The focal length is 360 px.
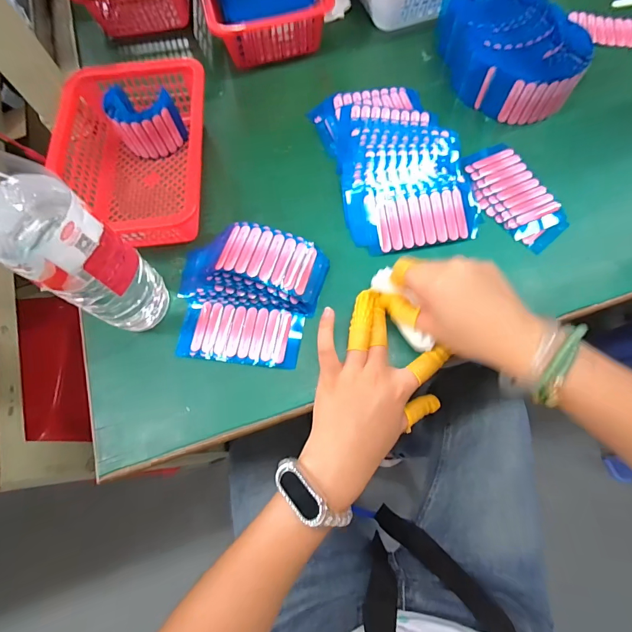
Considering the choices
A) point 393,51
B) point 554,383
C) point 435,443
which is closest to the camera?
point 554,383

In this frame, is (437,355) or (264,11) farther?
(264,11)

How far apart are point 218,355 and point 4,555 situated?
5.632 feet

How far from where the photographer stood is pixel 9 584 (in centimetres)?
140.0

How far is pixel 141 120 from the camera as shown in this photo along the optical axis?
15.59 inches

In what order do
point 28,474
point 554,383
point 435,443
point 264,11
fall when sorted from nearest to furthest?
point 554,383
point 28,474
point 264,11
point 435,443

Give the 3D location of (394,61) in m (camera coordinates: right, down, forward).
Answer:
(0.106, -0.346, 0.490)

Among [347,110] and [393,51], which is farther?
[393,51]

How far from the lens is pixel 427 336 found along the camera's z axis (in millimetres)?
318

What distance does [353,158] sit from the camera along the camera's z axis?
0.410 meters

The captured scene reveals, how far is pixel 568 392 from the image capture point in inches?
10.37

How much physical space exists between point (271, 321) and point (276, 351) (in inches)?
1.20

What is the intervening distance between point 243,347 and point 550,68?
43.8cm

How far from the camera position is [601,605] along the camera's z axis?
0.680 metres

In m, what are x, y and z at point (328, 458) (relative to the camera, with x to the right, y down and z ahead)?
(0.010, 0.111, 0.282)

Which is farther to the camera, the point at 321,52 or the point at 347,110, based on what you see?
the point at 321,52

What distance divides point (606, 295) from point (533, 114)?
8.88 inches

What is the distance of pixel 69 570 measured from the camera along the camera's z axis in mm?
1551

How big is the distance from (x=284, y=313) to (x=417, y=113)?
0.960 ft

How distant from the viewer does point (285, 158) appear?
1.429 feet

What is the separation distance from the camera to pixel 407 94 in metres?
0.450

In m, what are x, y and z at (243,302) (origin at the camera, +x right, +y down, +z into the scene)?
(-0.074, -0.014, 0.366)

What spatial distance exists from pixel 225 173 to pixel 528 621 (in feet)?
2.058
